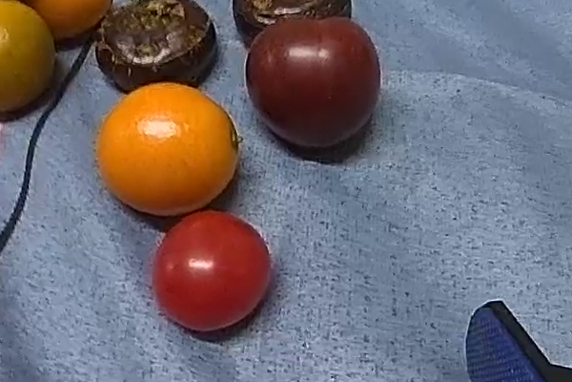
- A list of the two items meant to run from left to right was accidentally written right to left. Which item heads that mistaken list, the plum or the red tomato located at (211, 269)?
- the plum
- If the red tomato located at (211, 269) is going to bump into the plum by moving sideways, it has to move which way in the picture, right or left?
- right
